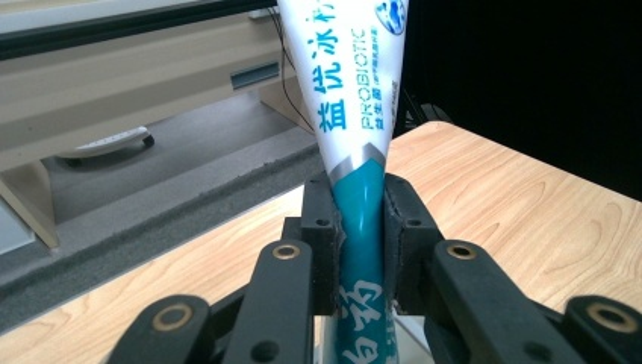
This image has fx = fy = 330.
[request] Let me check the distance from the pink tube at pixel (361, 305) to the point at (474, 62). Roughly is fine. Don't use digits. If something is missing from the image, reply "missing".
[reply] missing
[request] Which of the point at (81, 58) and the toothpaste tube is at the greater distance from the camera? If something is missing from the image, reply "missing".
[reply] the point at (81, 58)
